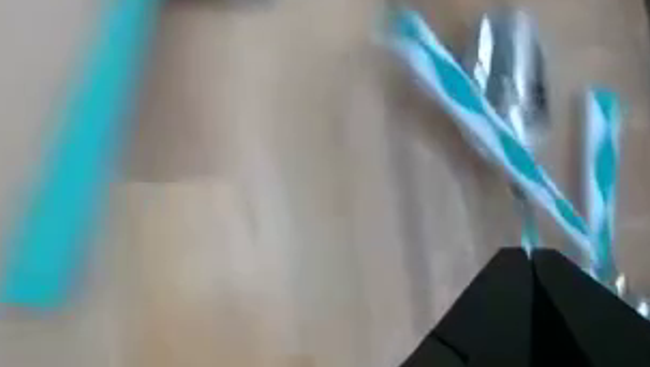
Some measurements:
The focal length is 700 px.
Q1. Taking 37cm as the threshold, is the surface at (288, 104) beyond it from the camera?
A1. no

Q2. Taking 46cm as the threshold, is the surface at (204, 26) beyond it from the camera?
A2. no

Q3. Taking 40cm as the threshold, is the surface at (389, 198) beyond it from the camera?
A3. no

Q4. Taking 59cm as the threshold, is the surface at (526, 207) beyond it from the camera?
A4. no

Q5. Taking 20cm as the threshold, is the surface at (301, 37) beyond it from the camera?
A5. yes

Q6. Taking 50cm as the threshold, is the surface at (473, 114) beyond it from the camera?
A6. no

